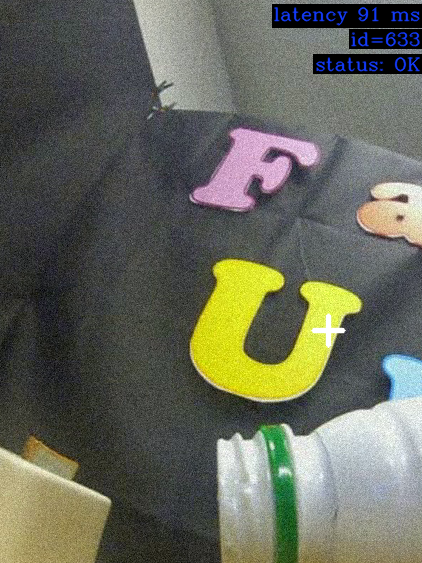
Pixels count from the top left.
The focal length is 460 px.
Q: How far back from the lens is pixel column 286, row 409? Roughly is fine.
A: Around 0.61 m.
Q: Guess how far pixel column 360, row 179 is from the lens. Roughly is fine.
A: Around 0.85 m.
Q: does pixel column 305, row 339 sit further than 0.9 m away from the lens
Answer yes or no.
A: No.
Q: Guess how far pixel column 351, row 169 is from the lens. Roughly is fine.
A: Around 0.88 m.
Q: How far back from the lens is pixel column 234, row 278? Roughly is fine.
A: Around 0.78 m.
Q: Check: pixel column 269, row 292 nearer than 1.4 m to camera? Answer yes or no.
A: Yes.
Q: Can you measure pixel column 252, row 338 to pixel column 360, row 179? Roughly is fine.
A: Around 0.41 m.
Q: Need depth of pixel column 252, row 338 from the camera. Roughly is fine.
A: Around 0.70 m.
